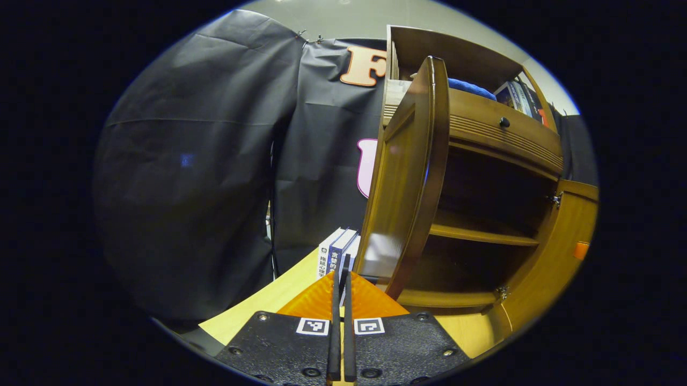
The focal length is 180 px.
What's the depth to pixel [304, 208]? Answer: 68.9 centimeters
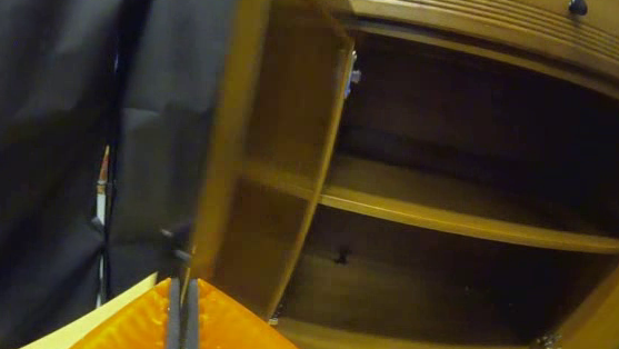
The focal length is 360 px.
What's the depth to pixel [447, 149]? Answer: 68.6 centimeters
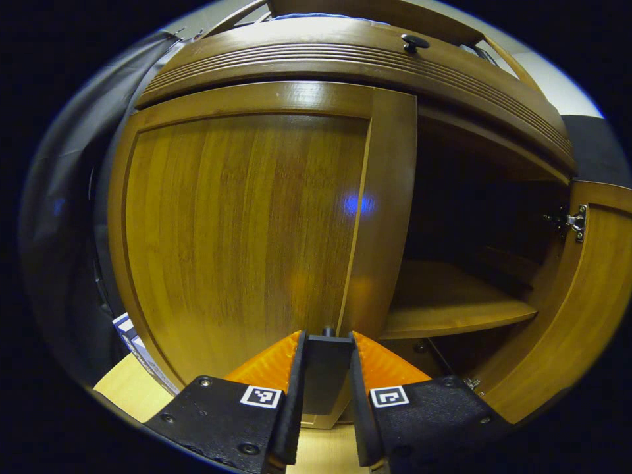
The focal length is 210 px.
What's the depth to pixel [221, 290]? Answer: 14.5 centimeters
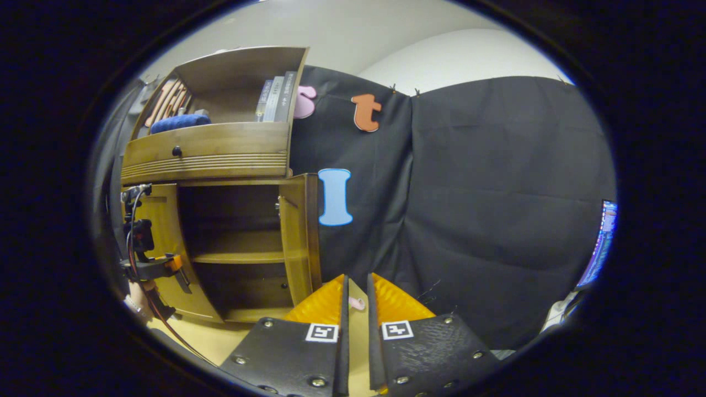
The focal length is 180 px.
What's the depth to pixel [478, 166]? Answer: 63.0 centimeters
